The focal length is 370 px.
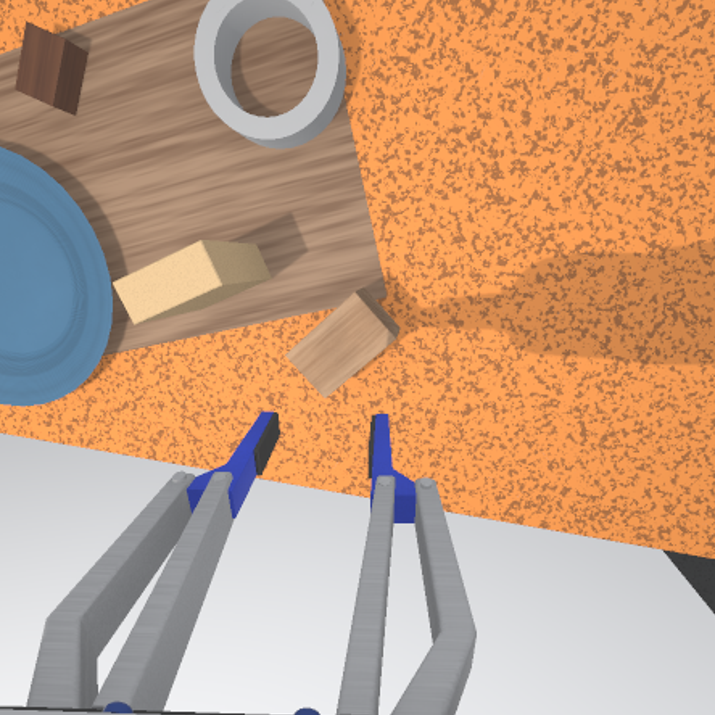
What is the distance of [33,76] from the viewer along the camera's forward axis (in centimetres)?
29.0

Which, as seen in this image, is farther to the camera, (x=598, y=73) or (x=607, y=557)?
(x=607, y=557)

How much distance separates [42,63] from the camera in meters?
0.286

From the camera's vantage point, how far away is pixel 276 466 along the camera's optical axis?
1.211 feet

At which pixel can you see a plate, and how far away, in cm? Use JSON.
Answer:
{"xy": [13, 279], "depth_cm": 36.0}

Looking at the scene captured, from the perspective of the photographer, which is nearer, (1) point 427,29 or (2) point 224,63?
(1) point 427,29

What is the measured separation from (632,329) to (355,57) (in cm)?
29.8

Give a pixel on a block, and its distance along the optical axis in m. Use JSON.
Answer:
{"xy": [343, 342], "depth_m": 0.277}

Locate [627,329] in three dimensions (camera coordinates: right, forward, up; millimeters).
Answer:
(214, 280, 23)

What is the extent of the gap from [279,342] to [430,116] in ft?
0.717

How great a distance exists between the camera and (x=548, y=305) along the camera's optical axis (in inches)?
11.24

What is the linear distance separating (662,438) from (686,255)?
149 millimetres

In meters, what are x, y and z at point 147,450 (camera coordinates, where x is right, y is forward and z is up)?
(-0.206, 0.390, -0.089)

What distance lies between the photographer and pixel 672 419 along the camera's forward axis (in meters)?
0.291

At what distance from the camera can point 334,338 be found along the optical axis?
27.7cm

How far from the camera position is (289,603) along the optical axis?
64.8cm

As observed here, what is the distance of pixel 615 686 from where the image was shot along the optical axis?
55.1cm

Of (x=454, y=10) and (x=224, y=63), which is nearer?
(x=454, y=10)

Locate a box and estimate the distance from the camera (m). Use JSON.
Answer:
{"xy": [190, 279], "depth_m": 0.246}

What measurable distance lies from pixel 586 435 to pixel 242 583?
2.047 ft
